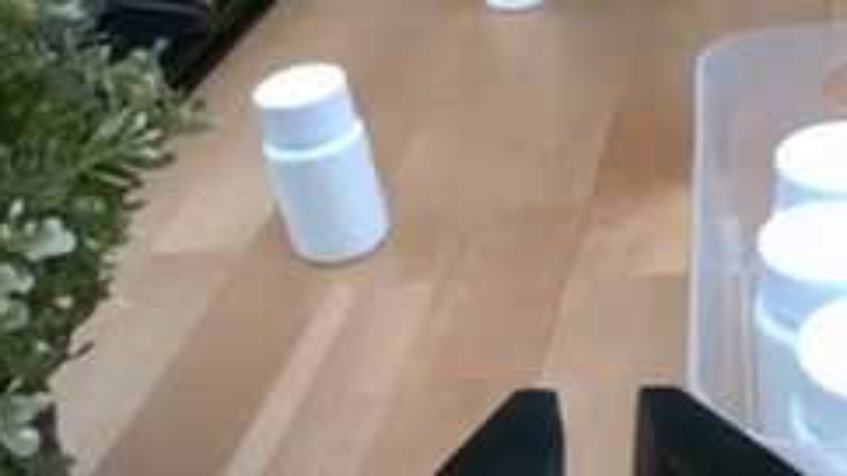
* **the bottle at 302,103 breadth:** 1.5 inches.
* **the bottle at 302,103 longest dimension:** 3.1 inches.
